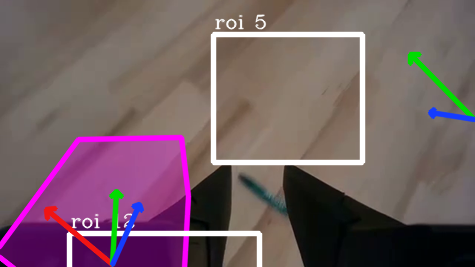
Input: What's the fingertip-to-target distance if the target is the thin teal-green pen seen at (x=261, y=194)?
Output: approximately 0.119 m
